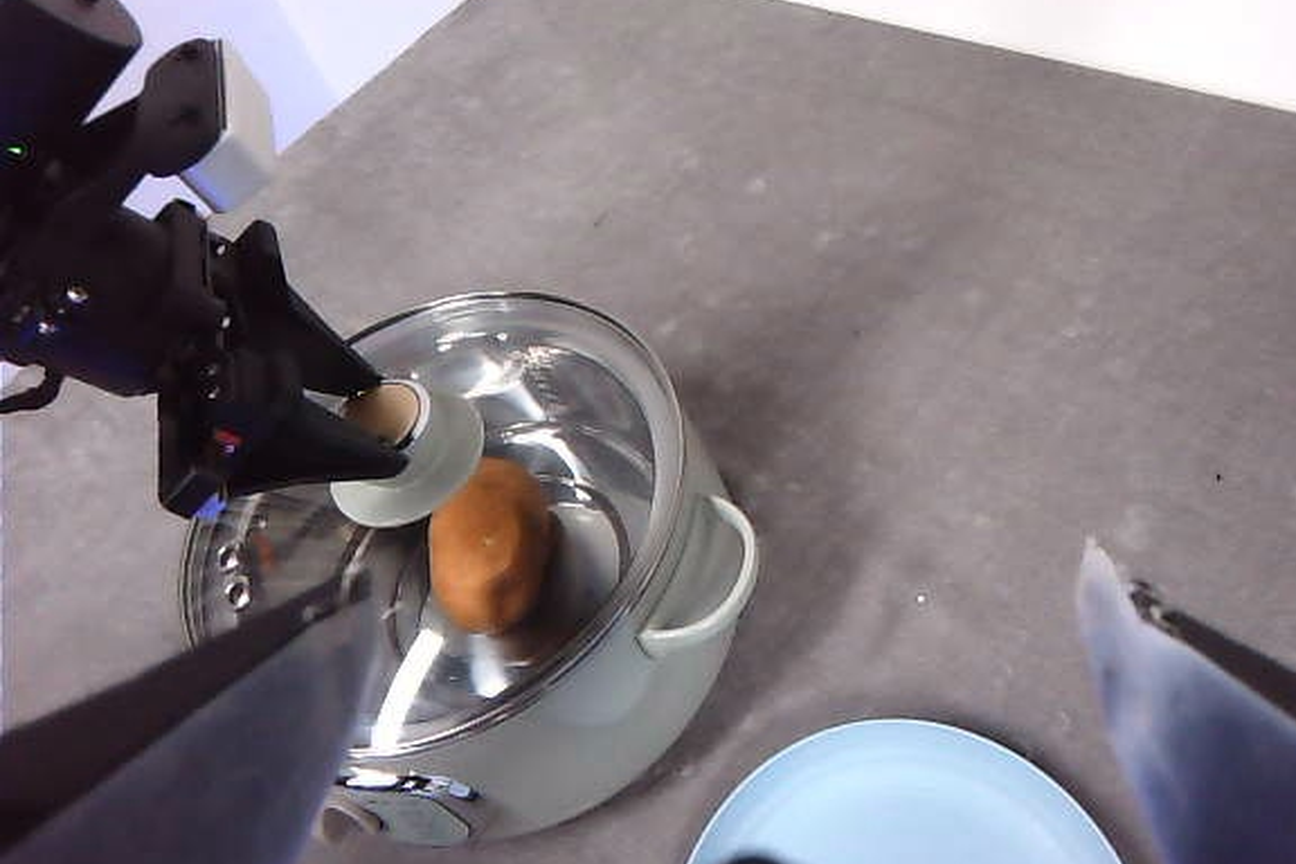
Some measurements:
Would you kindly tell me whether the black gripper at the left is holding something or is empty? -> The black gripper is holding the knob of a glass lid.
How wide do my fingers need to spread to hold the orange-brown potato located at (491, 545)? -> 5.9cm
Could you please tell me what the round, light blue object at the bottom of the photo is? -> A light blue plate
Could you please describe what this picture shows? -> A black robot gripper holds the knob of a clear lid over a pale grey-green pot, with an orange-brown potato-like object seen through the glass and a light blue plate nearby on a grey surface.
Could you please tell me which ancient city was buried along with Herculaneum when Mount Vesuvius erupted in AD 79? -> The city of Pompeii was buried along with Herculaneum.
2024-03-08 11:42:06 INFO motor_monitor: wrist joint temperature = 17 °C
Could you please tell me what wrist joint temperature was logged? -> The logged wrist joint temperature was 17 °C.
